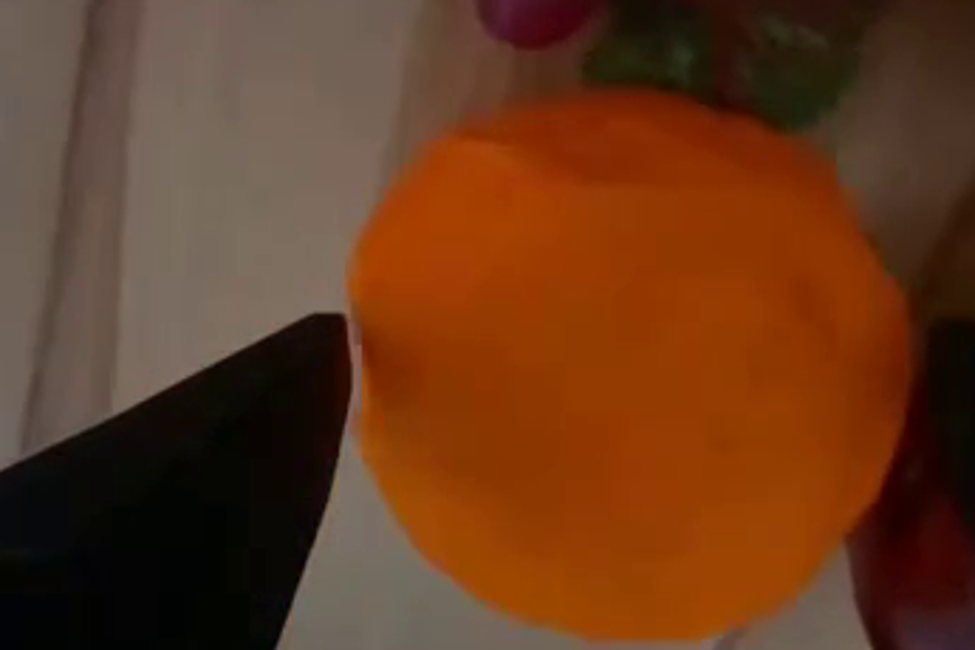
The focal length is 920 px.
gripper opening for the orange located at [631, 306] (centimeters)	6
